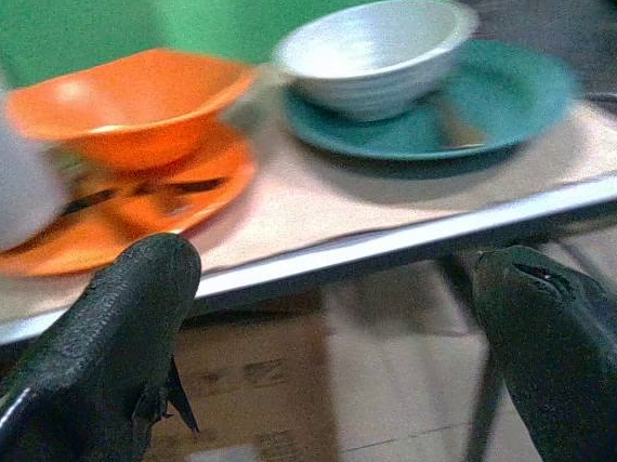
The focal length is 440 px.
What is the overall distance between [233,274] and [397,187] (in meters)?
0.130

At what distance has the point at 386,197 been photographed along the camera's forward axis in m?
0.308

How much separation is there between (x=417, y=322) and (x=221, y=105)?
2.611 feet

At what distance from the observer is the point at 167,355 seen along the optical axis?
0.084 metres

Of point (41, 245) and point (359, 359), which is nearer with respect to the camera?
point (41, 245)

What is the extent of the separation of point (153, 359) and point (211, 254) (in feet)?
0.713

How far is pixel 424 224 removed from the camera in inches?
11.32

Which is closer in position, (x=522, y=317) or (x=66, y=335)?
(x=66, y=335)

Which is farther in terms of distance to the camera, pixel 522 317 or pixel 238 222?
pixel 238 222

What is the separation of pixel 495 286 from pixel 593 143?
301 mm

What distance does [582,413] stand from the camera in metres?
0.066

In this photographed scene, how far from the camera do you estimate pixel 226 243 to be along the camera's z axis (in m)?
0.296

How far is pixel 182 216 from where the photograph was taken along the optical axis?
303mm

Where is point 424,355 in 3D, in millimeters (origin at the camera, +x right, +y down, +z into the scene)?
(244, 261, 932)

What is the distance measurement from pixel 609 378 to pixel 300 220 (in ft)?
0.815

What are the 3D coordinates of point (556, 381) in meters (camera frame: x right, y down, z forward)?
(0.040, 0.024, 0.072)

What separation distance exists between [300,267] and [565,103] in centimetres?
22.3

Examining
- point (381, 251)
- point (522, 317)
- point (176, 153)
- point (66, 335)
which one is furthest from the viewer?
point (176, 153)

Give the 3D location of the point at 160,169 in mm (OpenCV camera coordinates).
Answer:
(-119, -50, 352)

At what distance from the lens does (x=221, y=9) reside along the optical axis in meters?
0.466

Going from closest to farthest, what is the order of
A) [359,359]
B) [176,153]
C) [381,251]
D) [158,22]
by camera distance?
[381,251] → [176,153] → [158,22] → [359,359]

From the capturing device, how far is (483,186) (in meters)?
0.305

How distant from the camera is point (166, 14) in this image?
1.508 feet
